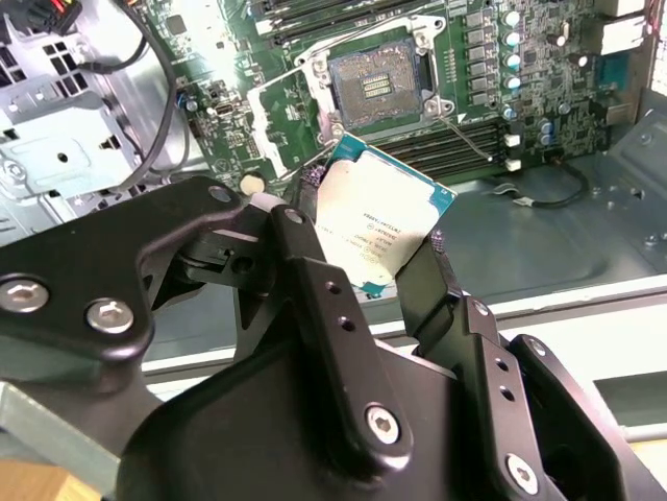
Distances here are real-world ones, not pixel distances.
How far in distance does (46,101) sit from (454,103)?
27.1 cm

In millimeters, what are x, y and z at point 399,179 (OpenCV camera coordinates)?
(23, -24, 142)

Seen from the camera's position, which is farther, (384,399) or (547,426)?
(547,426)

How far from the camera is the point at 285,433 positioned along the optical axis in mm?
62

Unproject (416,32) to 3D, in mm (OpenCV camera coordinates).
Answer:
(55, -140, 267)

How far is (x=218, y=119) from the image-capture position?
0.310m

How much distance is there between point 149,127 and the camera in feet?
1.079

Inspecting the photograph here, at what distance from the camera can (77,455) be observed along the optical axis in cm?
6.1

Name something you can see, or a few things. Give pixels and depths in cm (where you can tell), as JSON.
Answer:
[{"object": "thin wire lever", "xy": [464, 137]}, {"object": "cpu cover", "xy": [287, 119], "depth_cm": 30.8}]

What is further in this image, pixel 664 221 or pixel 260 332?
pixel 664 221

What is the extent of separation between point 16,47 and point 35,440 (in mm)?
279

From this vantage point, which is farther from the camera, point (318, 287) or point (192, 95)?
point (192, 95)

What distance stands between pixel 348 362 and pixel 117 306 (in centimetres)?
4.0

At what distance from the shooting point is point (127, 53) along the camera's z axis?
0.294 metres

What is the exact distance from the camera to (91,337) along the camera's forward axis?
0.062 metres

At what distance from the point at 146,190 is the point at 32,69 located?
11.8cm

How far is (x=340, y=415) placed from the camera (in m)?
0.063

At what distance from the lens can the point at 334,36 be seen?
0.893ft
